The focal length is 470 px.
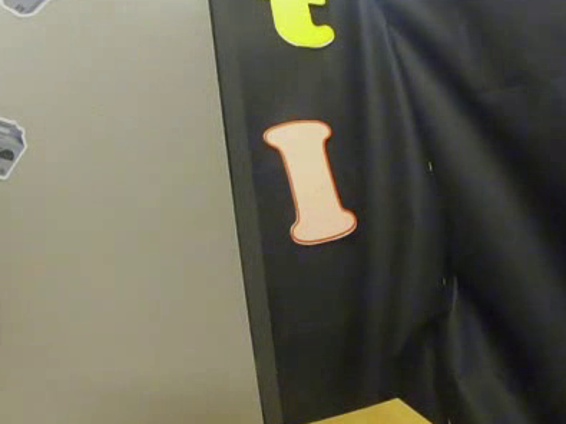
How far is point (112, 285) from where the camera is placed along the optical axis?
0.920 ft

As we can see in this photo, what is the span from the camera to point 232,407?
0.33m

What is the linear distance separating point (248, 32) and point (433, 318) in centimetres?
89.2

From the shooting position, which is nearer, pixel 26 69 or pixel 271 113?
pixel 26 69

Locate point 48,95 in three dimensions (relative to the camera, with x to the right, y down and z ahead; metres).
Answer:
(-0.149, -0.089, 0.257)

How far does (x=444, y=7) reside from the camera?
92.2 centimetres

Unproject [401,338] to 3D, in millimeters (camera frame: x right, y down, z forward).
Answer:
(290, 340, 1026)

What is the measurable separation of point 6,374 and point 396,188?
3.192 feet

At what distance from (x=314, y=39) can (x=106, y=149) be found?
0.93m

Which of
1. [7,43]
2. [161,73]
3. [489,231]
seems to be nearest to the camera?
[7,43]

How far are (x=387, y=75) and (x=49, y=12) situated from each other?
994 mm

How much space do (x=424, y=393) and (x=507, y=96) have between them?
824 millimetres

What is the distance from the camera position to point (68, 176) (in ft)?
0.87

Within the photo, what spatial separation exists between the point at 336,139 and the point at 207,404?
833 mm

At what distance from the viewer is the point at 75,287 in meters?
0.27

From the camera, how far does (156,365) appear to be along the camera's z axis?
0.970 feet

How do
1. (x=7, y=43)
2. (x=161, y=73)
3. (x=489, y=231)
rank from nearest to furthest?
(x=7, y=43) < (x=161, y=73) < (x=489, y=231)

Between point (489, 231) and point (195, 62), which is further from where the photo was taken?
point (489, 231)

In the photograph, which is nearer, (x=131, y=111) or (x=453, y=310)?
(x=131, y=111)

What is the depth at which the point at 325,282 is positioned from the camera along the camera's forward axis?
98.2cm

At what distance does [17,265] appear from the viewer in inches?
9.71

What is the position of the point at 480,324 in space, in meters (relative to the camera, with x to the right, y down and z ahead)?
(0.482, 0.296, 0.991)

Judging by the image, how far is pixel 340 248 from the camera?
3.314 feet
